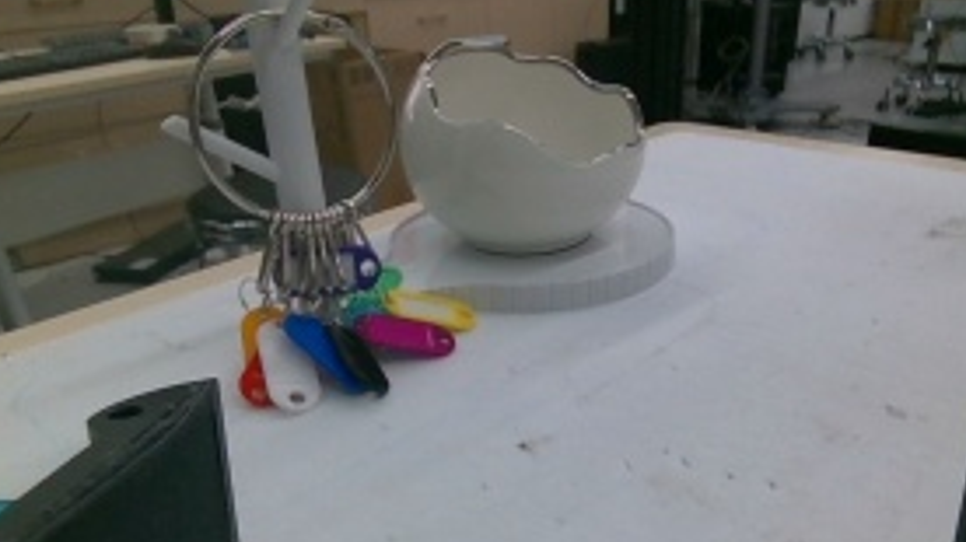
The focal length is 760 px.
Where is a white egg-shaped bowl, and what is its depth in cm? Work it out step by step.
Location: (519, 134)
Endpoints: (404, 117), (631, 189)
Size in pixels = √((631 − 404)² + (189 − 117)²) = 238 px
True size ≈ 12.4 cm
Depth = focal length × true size ÷ size in pixels = 760 × 12.4 ÷ 238 = 39.6 cm
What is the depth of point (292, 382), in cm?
33.0
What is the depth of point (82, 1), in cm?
204.2
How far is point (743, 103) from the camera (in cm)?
358.5
